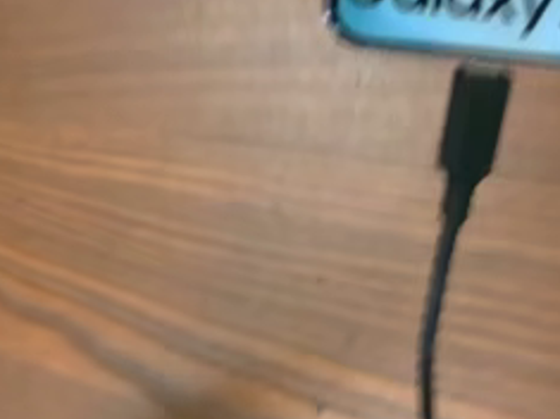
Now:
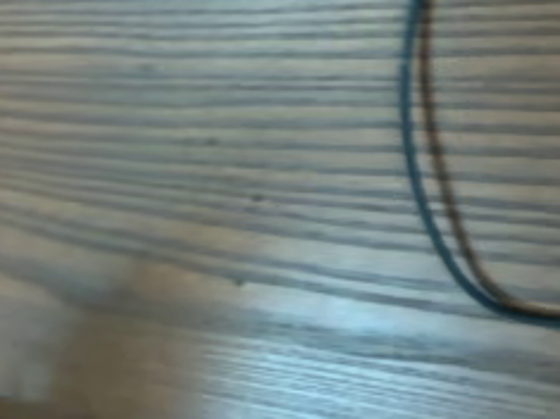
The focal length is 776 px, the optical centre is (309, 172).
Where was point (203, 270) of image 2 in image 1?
[289, 392]
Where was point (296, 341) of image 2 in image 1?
out of view
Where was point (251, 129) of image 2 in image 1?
[358, 274]
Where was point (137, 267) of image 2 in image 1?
[228, 380]
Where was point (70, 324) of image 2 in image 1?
out of view
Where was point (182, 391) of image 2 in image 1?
out of view
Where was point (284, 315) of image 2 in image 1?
out of view
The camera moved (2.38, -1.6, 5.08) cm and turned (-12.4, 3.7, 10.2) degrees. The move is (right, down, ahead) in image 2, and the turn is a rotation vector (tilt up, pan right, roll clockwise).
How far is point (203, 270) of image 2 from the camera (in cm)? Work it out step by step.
In image 1: (289, 392)
Lens distortion: small
With the camera's turn undone = (289, 392) rotated by (12.4, -3.7, -10.2) degrees = (264, 224)
Shift in x = 264 - 203 = 61 px
Pixels from centre = 264 - 309 = -45 px
Depth = (focal length * move right - pixels from centre * move ahead) / shift = (776 * 2.38 - (-45) * 5.08) / 61 = (1846.88 - (-228.6)) / 61 = 2075.48 / 61 = 34.0 cm
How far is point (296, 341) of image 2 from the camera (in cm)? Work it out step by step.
In image 1: out of view, so can't triangulate
Estimated depth ≈ 32.3 cm
